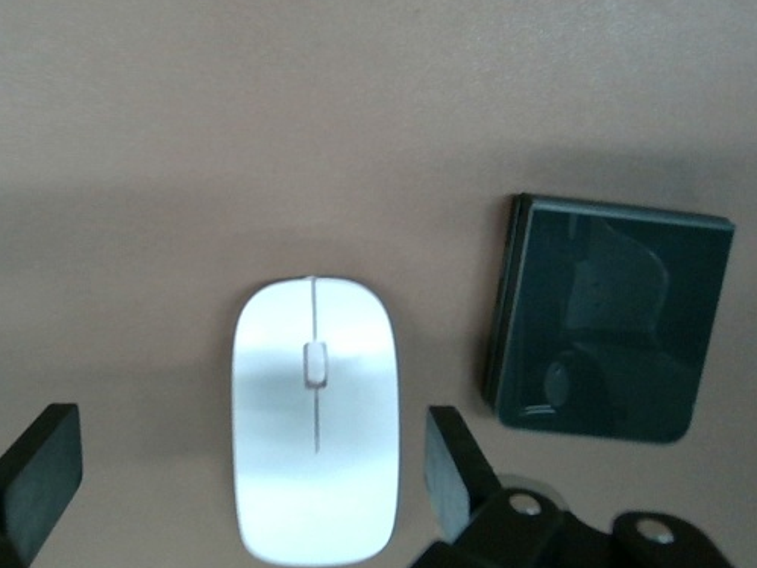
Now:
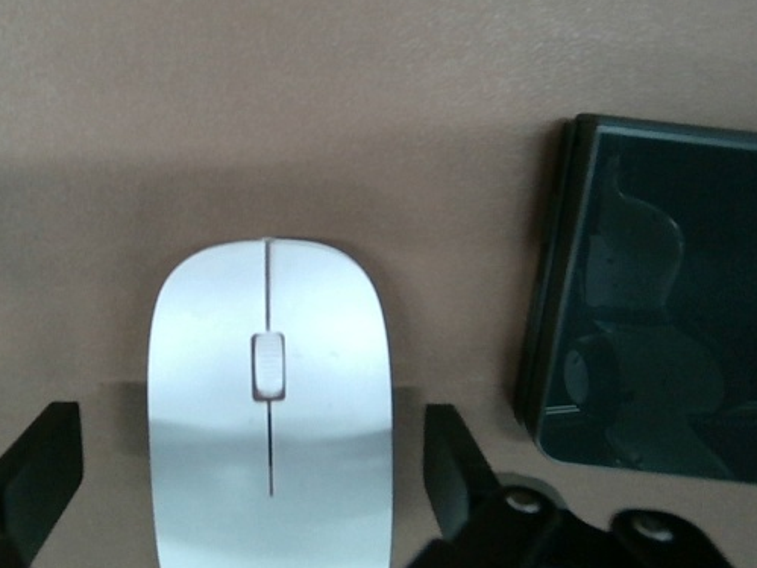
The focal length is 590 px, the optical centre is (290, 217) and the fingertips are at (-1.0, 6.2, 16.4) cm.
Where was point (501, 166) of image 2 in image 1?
[470, 225]
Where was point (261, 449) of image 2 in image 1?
[310, 420]
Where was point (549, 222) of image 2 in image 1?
[504, 265]
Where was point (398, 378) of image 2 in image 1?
[401, 373]
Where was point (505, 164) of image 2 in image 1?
[473, 224]
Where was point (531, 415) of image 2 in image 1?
[493, 398]
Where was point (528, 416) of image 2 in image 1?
[491, 399]
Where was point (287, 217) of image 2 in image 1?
[324, 262]
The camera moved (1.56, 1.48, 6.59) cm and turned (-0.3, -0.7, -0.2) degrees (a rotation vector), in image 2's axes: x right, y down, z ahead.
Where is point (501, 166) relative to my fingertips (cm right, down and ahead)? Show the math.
Same point in image 1: (470, 225)
Lens distortion: small
Corrected for the turn = (470, 225) rotated by (0.3, 0.7, 0.2) degrees = (478, 223)
Parallax in y = 223 - 166 = 57 px
Pixels from centre = 223 - 217 = 6 px
Depth = (focal length · move down - pixels from centre · move ahead) / parallax = (590 · 1.48 - 6 · 6.59) / 57 = (873.2 - 39.54) / 57 = 833.66 / 57 = 14.6 cm
Right of the camera = (x - centre x) · depth / focal length = (501 - 290) · 14.6 / 590 = 5.2 cm
Down from the camera = (y - centre y) · depth / focal length = (166 - 217) · 14.6 / 590 = -1.3 cm
From the fingertips = (right, down, depth) - fingertips = (5.2, -1.3, 14.6) - (-1.0, 6.2, 16.4) = (6.2, -7.5, -1.8) cm
Between the fingers? no
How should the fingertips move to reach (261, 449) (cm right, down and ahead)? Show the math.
Same point in image 1: (310, 420)
Lens distortion: small
Corrected for the turn = (310, 420) rotated by (0.3, 0.7, 0.2) degrees = (316, 417)
Parallax in x = 316 - 261 = 55 px
Pixels from centre = 316 - 290 = 26 px
Depth = (focal length · move right - pixels from centre · move ahead) / parallax = (590 · 1.56 - 26 · 6.59) / 55 = (920.4 - 171.34) / 55 = 749.06 / 55 = 13.6 cm
Right of the camera = (x - centre x) · depth / focal length = (261 - 290) · 13.6 / 590 = -0.7 cm
Down from the camera = (y - centre y) · depth / focal length = (449 - 217) · 13.6 / 590 = 5.3 cm
From the fingertips = (right, down, depth) - fingertips = (-0.7, 5.3, 13.6) - (-1.0, 6.2, 16.4) = (0.3, -0.9, -2.8) cm
Between the fingers? maybe
